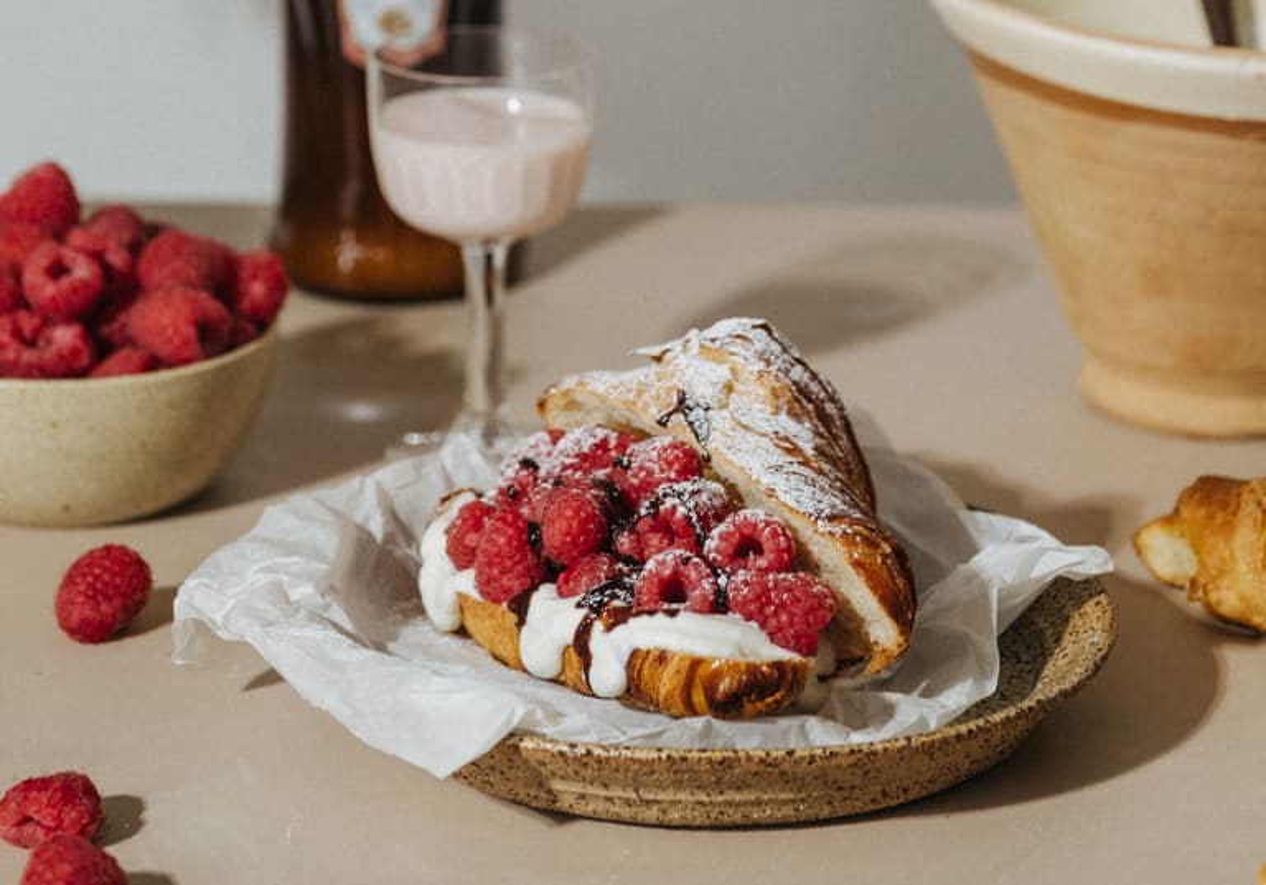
**Question:** Which is closer to where the photo was taken from, the coupe glass near (482, 173) or the croissant filled with cream near (681, 538)? Reply in plain English.
**Answer:** The croissant filled with cream is closest.

**Question:** Tell me by how much the surface at (323, 374) is farther from the camera than the raspberry near (783, 607). Give it in centimeters. Reply in plain English.
**Answer:** Looks like 32.0 centimetres.

**Question:** 40 centimetres — is the speckled ceramic plate near (818, 773) closer than that to the camera? Answer yes or no.
**Answer:** no

**Question:** How far does the surface at (867, 633) lie from the point of view of this shot? Give it in centimeters. Reply in plain English.
**Answer:** Roughly 76.1 centimetres from the viewpoint.

**Question:** Which is closest to the camera between the surface at (231, 585) and the surface at (492, 378)? Reply in plain English.
**Answer:** It looks like the surface at (231, 585) is nearer.

